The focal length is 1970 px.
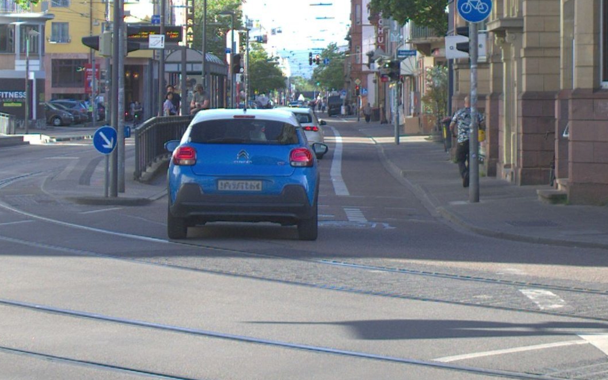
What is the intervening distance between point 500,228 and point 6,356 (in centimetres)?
1304

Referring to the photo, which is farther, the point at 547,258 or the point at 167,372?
the point at 547,258

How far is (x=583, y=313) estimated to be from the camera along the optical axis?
15.2 metres

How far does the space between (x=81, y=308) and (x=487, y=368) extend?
14.2 feet

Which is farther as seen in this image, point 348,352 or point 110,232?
point 110,232

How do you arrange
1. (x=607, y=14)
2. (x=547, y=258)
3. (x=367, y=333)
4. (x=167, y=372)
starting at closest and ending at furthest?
(x=167, y=372) < (x=367, y=333) < (x=547, y=258) < (x=607, y=14)

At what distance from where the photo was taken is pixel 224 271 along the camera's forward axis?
60.6 ft

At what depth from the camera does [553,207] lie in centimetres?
2848

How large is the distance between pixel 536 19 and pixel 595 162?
8611 millimetres

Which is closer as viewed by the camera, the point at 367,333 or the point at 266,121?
the point at 367,333

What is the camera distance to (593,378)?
466 inches

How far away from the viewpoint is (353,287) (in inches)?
669

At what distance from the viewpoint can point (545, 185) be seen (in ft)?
113

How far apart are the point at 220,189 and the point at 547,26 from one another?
1737 cm

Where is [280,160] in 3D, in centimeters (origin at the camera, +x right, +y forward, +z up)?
(-25, 2137, 32)

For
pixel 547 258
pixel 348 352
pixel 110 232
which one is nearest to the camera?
pixel 348 352

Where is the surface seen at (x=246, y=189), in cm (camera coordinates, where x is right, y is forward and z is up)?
(-62, 2137, 1)

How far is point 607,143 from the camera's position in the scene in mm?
29656

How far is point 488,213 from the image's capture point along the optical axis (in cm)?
2733

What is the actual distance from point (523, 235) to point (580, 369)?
11720 mm

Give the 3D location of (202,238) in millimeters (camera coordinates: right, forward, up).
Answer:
(-1133, 22049, -535)

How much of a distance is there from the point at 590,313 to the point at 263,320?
258cm

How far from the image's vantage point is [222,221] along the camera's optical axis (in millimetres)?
22108
